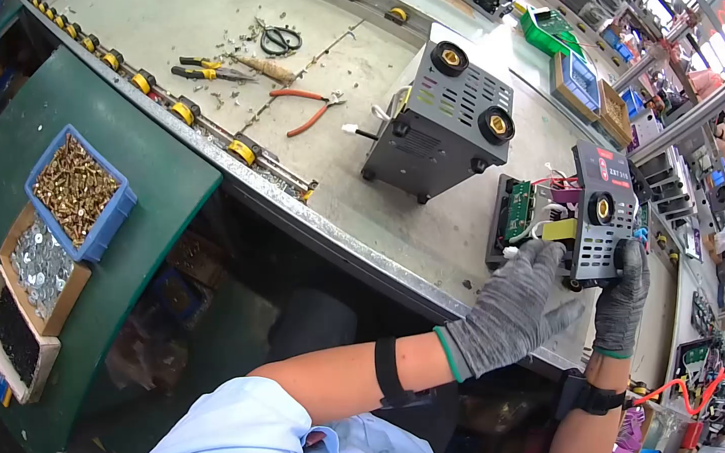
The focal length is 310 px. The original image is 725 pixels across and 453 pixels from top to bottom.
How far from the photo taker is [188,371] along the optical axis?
900 millimetres

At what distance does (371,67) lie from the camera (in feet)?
2.089

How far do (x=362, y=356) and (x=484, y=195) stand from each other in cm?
35.0

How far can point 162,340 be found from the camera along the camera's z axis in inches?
32.54

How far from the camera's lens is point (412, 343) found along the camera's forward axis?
30.2cm

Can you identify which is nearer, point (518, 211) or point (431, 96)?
point (431, 96)

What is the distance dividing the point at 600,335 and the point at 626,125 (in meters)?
0.806

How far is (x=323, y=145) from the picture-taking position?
0.551 meters

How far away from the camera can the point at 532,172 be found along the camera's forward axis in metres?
0.568

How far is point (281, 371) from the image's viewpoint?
288mm

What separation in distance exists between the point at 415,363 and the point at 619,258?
11.04 inches

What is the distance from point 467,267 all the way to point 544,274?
0.196m

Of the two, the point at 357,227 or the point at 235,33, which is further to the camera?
the point at 235,33

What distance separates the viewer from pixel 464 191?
500mm

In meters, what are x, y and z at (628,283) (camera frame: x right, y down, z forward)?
(0.313, 0.077, 0.260)

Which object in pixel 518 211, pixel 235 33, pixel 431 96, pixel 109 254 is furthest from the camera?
pixel 235 33

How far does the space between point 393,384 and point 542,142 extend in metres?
0.608

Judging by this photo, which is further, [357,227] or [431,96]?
[357,227]

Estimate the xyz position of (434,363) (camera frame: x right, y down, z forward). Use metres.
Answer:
(0.070, 0.137, 0.279)

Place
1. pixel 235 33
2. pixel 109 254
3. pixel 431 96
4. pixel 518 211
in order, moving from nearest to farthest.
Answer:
pixel 431 96
pixel 109 254
pixel 518 211
pixel 235 33

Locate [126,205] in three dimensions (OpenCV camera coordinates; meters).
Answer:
(-0.322, -0.020, 0.331)

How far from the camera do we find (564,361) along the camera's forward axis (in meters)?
0.444

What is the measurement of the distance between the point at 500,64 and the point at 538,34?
239mm
